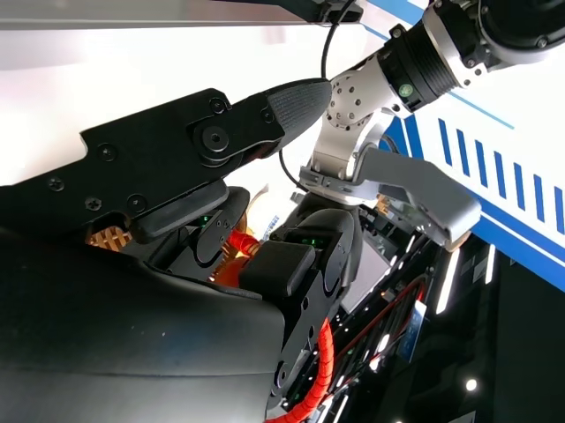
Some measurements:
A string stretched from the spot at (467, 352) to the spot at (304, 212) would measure three hundred seventy-six centimetres.
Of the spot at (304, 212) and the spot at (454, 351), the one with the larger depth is the spot at (454, 351).
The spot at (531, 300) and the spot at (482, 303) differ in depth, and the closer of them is the spot at (531, 300).
